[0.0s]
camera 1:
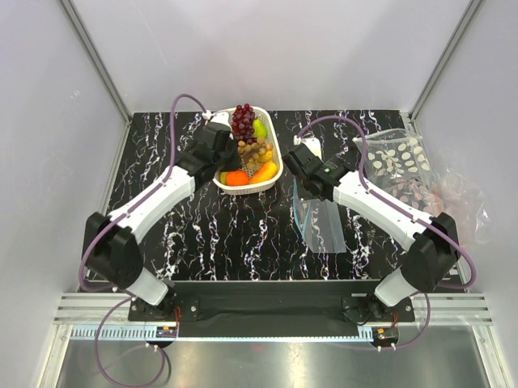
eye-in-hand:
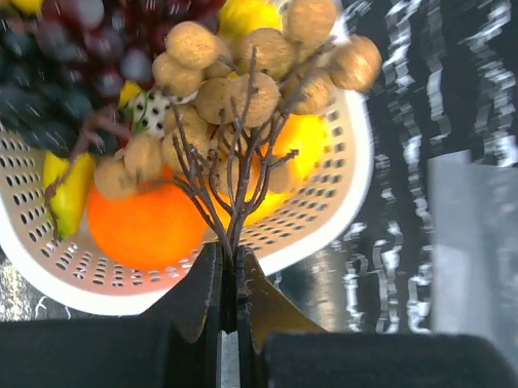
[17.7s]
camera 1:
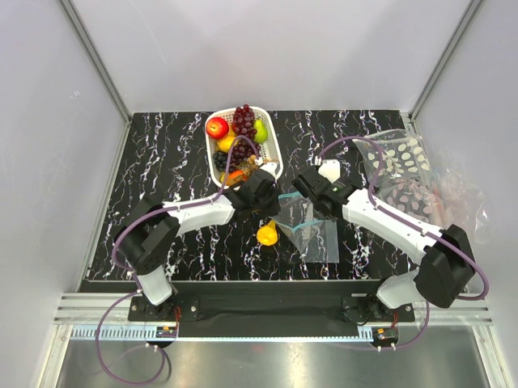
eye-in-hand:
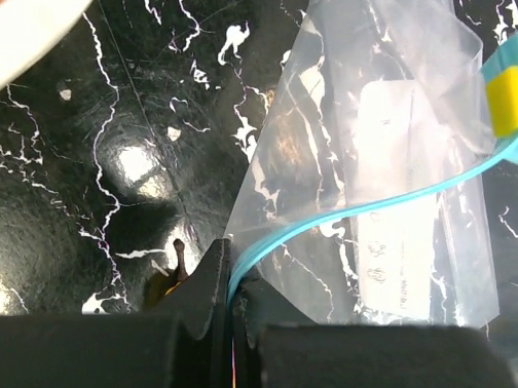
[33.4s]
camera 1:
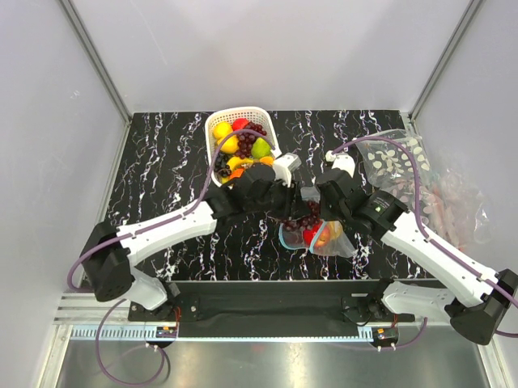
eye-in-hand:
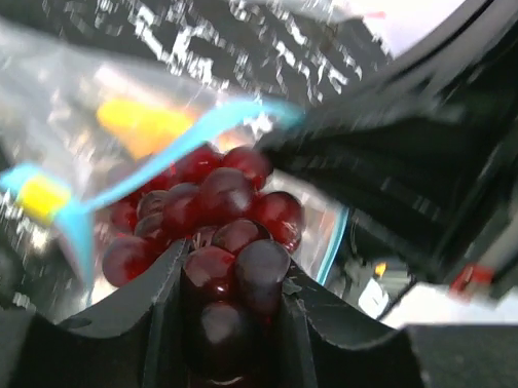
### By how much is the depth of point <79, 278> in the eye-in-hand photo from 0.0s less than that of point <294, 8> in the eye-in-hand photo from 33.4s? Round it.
0.25 metres

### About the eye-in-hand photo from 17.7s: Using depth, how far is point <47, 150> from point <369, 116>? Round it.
Roughly 0.17 metres

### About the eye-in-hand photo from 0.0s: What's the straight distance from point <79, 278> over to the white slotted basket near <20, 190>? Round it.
Roughly 0.06 metres

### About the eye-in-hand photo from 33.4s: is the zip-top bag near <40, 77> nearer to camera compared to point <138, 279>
Nope

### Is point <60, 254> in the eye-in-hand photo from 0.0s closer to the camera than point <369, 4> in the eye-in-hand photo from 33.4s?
Yep

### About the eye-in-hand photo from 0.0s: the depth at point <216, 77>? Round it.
Roughly 0.18 metres

